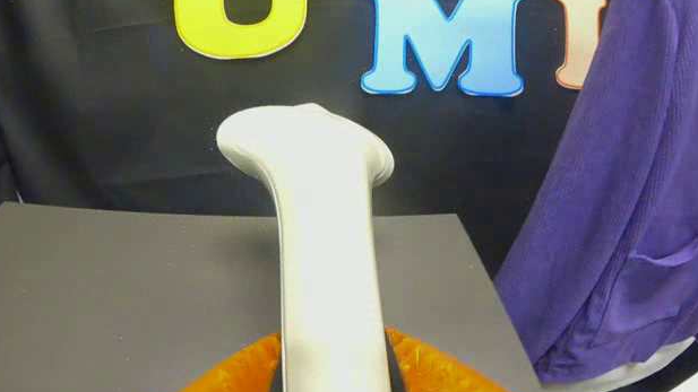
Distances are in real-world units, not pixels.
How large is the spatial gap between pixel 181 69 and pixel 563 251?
712mm

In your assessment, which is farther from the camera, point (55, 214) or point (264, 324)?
point (55, 214)

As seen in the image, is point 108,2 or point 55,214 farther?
point 108,2

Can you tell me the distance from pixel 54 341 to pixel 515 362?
0.32m

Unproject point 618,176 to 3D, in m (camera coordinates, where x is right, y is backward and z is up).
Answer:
(0.210, -0.234, 0.014)

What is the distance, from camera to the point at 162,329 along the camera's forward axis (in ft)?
0.70

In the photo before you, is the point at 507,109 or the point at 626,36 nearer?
the point at 626,36

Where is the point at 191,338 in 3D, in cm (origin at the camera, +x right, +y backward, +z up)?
(-10.1, -21.0, -10.8)

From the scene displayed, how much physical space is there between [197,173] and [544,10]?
2.887 feet

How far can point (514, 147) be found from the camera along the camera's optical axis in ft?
2.63

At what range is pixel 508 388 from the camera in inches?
7.26

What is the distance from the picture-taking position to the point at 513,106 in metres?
0.76

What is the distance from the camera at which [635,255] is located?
0.819ft

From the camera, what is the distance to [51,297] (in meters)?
0.22

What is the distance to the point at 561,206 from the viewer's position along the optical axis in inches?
11.15

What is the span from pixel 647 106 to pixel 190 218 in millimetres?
403

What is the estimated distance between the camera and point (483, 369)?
0.20 meters

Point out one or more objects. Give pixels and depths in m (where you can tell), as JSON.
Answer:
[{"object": "black cloth booth wall", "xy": [59, 94], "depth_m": 0.600}, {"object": "purple knitted cardigan", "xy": [681, 150]}, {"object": "white plastic garment steamer", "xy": [325, 263]}]
